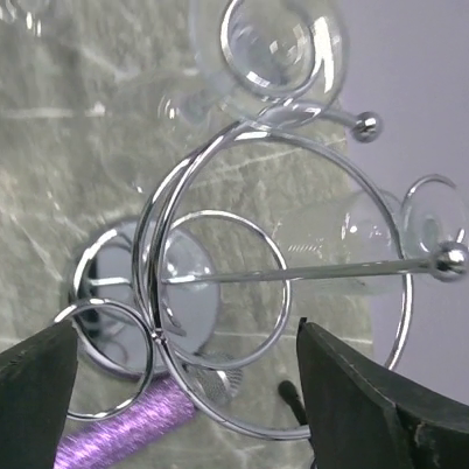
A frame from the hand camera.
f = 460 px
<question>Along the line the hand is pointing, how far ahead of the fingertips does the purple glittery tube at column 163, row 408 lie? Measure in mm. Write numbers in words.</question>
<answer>Eighty-one millimetres</answer>
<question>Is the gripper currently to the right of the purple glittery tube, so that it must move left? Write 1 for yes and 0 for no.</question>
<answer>1</answer>
